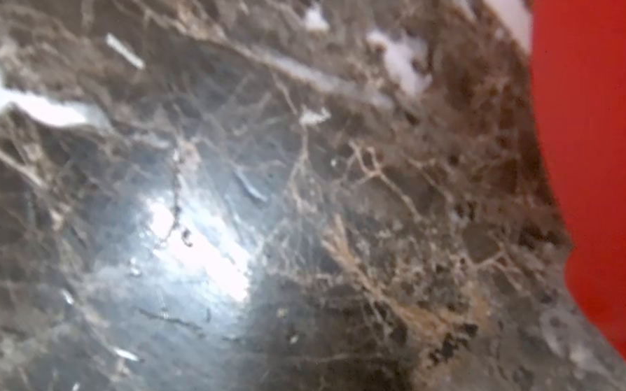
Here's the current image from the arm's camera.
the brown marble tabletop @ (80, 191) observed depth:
3.8 in.
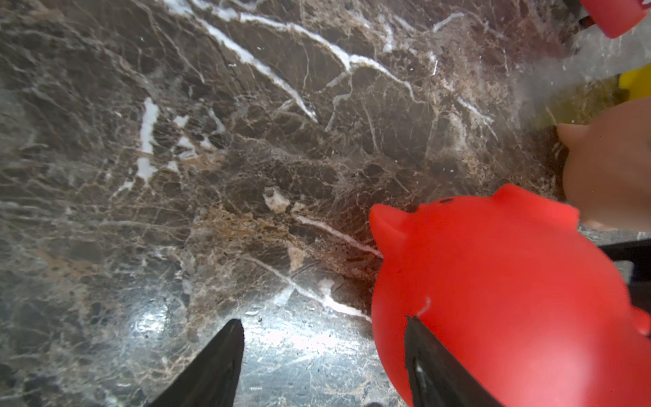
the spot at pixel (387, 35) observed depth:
6.7 in.
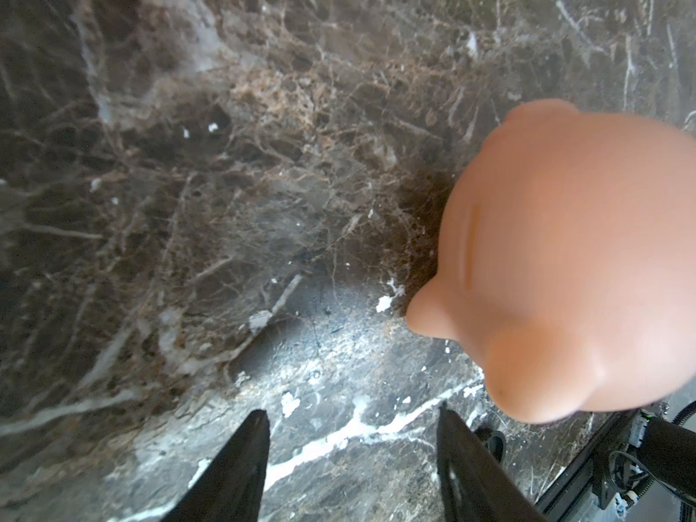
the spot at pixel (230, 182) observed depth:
4.3 in.
